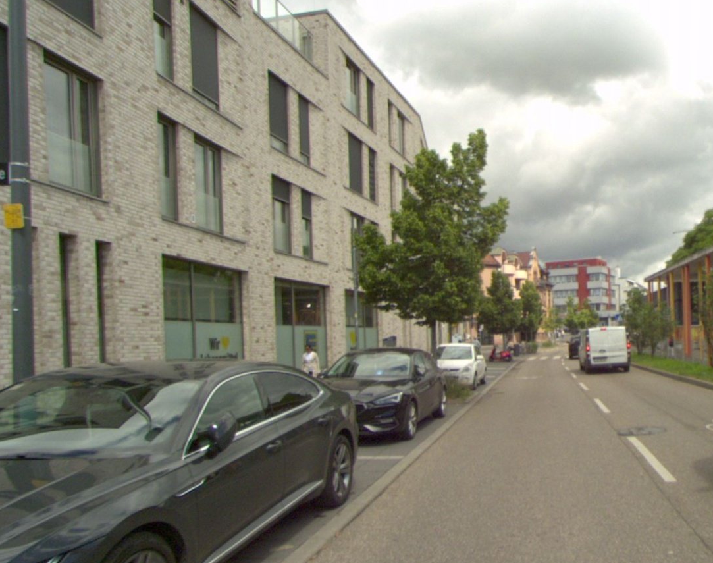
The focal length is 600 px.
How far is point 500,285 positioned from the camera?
4131cm

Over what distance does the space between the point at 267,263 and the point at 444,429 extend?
11.0 meters

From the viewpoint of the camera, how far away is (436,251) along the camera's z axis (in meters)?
15.4

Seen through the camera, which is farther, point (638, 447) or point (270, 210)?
point (270, 210)

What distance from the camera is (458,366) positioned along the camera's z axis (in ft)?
60.8

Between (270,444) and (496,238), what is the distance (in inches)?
469

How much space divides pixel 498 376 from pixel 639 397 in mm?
13718

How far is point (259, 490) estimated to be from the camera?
4220 millimetres

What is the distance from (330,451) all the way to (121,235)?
35.1 ft

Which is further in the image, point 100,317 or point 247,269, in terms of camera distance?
point 247,269

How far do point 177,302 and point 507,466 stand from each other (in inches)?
461

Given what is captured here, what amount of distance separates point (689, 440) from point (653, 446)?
2.13 ft

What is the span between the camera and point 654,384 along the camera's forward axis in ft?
48.5

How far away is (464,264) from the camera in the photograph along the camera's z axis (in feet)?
47.2

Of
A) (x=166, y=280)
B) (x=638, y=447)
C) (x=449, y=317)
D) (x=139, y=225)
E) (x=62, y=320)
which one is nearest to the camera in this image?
(x=638, y=447)

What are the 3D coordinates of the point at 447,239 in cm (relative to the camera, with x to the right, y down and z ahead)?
(224, -104, 1461)

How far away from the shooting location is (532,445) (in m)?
7.98

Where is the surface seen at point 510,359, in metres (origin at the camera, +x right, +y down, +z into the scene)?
(10.42, 5.22, 39.59)

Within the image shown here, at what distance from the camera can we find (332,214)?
82.7ft

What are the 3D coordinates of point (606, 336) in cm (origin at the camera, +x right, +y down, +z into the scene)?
(977, 203, 2200)

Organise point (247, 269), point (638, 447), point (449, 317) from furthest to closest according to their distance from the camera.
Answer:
1. point (247, 269)
2. point (449, 317)
3. point (638, 447)

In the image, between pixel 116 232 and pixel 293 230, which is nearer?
pixel 116 232

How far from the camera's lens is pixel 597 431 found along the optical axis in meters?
8.74
